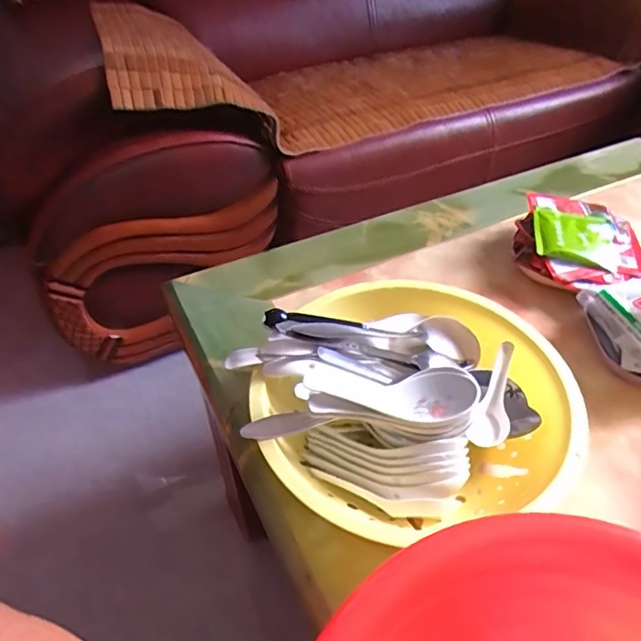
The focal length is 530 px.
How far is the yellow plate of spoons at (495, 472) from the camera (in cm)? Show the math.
Opposite edges: (249, 413), (588, 413)
Physical span ≈ 28.5 cm
Span in the image = 588 − 249 = 339 px
Depth = focal length × physical span ÷ span in the image = 530 × 28.5 ÷ 339 = 44.6 cm
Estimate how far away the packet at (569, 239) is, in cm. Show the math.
Opposite edges: (533, 231), (614, 246)
Physical span ≈ 9.2 cm
Span in the image = √((614 − 533)² + (246 − 231)²) = 82 px
Depth = focal length × physical span ÷ span in the image = 530 × 9.2 ÷ 82 = 59.5 cm
